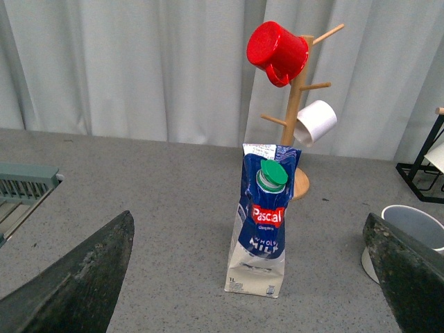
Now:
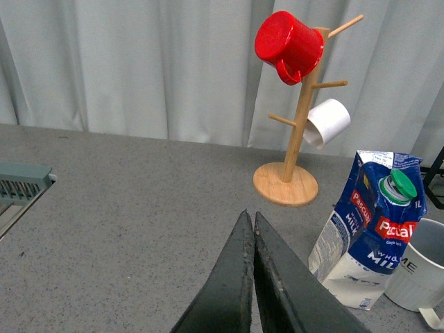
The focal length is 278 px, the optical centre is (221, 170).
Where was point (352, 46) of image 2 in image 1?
[337, 51]
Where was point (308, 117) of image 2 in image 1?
[297, 117]
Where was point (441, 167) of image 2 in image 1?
[422, 163]
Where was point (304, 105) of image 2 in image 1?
[294, 105]
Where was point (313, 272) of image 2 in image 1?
[304, 257]
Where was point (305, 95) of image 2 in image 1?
[294, 96]
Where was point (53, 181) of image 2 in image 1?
[60, 181]
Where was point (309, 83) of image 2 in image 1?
[297, 85]
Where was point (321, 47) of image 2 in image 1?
[306, 53]
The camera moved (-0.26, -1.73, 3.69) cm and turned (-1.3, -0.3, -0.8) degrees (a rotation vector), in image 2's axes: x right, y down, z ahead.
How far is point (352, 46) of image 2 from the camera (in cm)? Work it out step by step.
In image 1: (337, 51)
Lens distortion: small
Without the rotation = (337, 51) rotated by (1.3, 0.3, 0.8) degrees = (342, 45)
Parallax in x = 342 - 352 = -10 px
Pixels from centre = 342 - 221 = 121 px
Depth = (focal length * move right - pixels from centre * move ahead) / parallax = (278 * (-0.26) - 121 * 3.69) / (-10) = (-72.28 - 446.49) / (-10) = -518.77 / (-10) = 51.9 cm
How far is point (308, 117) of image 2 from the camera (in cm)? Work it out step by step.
In image 1: (297, 117)
Lens distortion: small
Without the rotation = (297, 117) rotated by (1.3, 0.3, 0.8) degrees = (300, 111)
Parallax in x = 300 - 308 = -8 px, too small to triangulate
Depth by eye: about 47.4 cm
